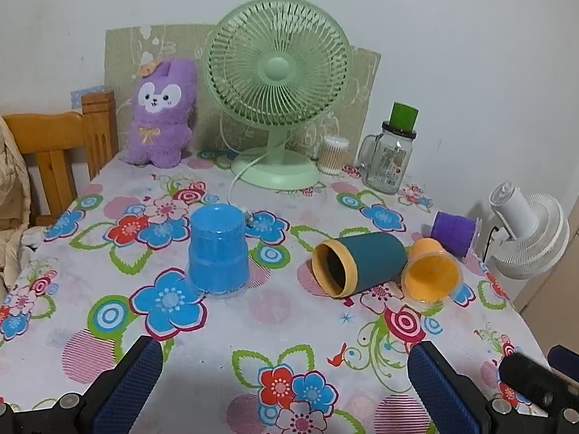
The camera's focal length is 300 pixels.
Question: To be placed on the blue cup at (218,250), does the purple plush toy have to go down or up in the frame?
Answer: down

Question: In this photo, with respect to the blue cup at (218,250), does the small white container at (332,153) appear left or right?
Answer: right

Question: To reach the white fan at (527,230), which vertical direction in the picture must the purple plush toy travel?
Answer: down

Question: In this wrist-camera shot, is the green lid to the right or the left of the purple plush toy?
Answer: right

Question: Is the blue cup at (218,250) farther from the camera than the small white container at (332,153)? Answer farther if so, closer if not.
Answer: closer

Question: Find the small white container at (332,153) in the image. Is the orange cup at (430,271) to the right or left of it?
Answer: right

